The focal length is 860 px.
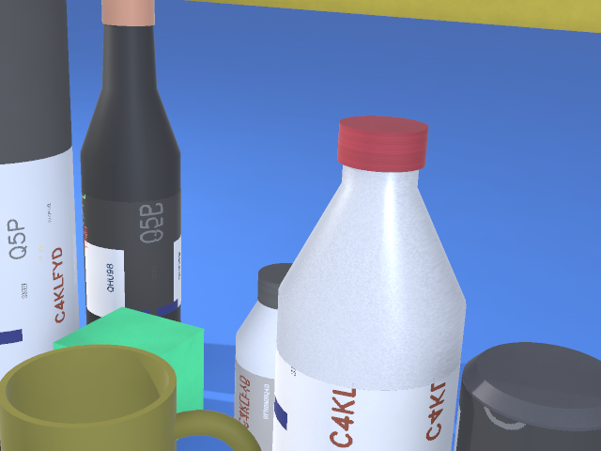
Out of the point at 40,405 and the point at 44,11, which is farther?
the point at 44,11

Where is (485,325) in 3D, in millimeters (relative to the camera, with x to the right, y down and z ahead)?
(137, 74, 636)

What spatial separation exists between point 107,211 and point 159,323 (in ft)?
0.246

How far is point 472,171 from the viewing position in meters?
1.098

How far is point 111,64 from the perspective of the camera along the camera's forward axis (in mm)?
492

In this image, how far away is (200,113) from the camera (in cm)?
140.8

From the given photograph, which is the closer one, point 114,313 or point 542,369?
point 542,369

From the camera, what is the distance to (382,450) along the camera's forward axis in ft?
0.946

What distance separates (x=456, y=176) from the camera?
3.514 ft

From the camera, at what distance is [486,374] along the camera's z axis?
26.9 centimetres

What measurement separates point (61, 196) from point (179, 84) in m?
1.289

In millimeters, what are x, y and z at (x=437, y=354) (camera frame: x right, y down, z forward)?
(45, 43, 285)

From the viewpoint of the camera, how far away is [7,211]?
41.8 centimetres

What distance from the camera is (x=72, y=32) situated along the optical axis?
8.499ft

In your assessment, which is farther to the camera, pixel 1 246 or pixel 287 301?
pixel 1 246

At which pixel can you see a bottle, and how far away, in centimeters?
(370,309), 27.7 centimeters

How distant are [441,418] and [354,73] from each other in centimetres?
171.1

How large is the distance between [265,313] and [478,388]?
6.40 inches
